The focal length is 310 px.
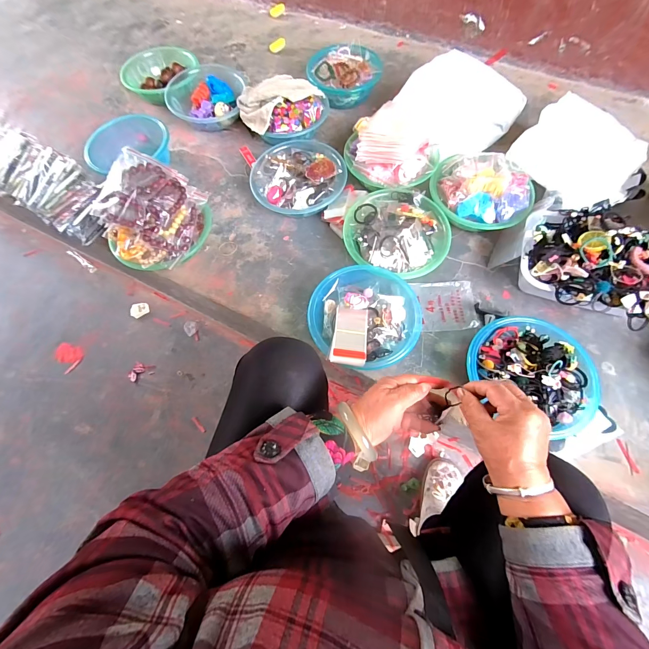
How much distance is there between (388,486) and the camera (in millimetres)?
742

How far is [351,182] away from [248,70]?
655 mm

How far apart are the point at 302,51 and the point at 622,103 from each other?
106.5cm

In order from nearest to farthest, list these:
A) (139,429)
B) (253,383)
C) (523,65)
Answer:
(253,383), (139,429), (523,65)

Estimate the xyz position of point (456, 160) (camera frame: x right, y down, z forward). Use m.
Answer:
(0.334, -0.416, 0.794)

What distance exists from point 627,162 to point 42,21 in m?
2.047

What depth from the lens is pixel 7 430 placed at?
829mm

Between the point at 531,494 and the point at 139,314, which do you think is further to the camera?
the point at 139,314

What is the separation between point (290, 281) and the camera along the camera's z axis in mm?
751

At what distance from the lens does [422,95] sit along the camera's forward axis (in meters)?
0.857

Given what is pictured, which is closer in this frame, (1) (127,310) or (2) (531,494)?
(2) (531,494)

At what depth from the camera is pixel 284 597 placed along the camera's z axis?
0.218 metres

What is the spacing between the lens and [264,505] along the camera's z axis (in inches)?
11.89

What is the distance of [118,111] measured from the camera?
40.07 inches

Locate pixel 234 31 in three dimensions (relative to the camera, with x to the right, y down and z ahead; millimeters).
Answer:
(-341, -1107, 1185)

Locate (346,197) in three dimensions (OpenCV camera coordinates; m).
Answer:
(0.056, -0.323, 0.798)

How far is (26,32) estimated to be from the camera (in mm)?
1200

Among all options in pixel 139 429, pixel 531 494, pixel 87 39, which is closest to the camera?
pixel 531 494

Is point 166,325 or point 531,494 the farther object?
point 166,325

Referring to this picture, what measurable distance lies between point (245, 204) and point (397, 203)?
401 mm

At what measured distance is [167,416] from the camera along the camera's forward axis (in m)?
0.817

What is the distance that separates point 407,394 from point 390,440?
465 mm

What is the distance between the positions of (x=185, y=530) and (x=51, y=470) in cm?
75.4
